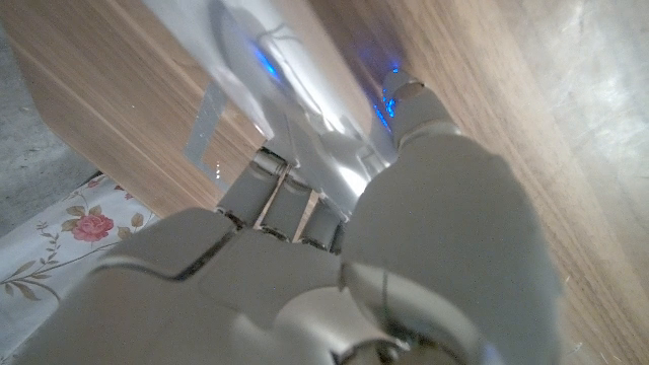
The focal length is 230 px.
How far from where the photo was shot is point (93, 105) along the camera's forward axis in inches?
7.98

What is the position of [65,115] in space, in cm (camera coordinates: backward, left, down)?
(-22.5, 26.2, -7.0)

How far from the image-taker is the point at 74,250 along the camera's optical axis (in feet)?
1.23

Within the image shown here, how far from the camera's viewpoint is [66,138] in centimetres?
25.3

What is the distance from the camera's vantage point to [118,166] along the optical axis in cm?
25.0

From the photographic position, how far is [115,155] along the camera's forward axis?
238 mm

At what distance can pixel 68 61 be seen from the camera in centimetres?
17.8

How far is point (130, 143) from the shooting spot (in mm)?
217

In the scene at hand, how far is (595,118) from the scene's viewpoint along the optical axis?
0.09m

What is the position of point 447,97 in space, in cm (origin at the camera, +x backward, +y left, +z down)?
(-10.6, -5.6, -4.0)

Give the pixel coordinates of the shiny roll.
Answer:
(270,75)
